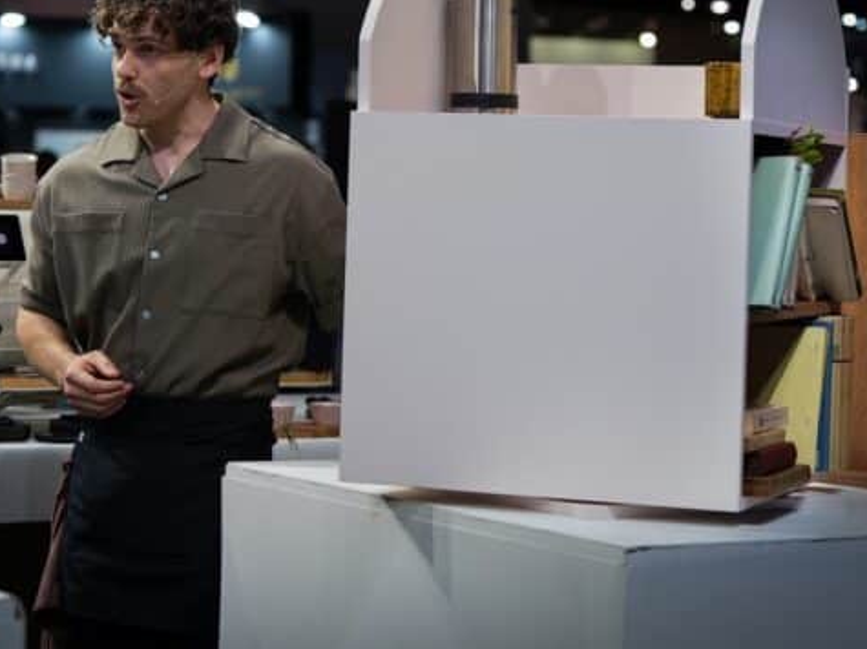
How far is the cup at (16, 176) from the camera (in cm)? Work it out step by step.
Endpoints: (18, 152), (18, 200)
Physical span ~ 9.7 cm
Span in the image = 200 - 152 = 48 px
Focal length ~ 2660 px
Distance = focal length * physical span / span in the image = 2660 * 9.7 / 48 = 537.5 cm
